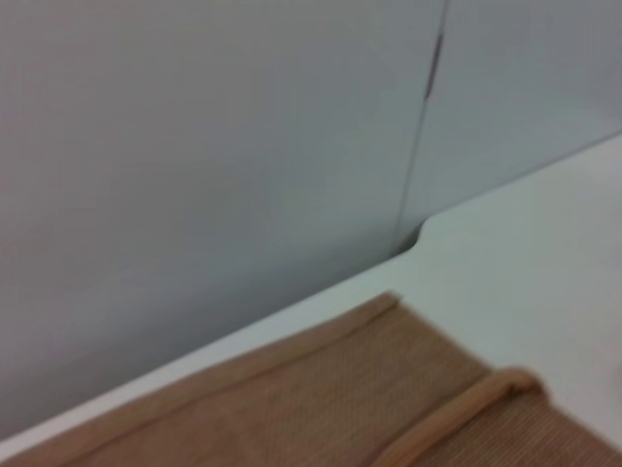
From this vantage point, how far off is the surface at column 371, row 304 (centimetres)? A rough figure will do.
40 cm
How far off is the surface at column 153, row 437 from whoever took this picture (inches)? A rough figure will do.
12 in
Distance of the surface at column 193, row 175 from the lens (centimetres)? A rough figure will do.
35 cm
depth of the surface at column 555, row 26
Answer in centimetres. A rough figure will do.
50 cm
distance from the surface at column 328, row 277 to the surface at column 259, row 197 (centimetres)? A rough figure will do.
12 cm
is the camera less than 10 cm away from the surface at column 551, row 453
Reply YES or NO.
NO
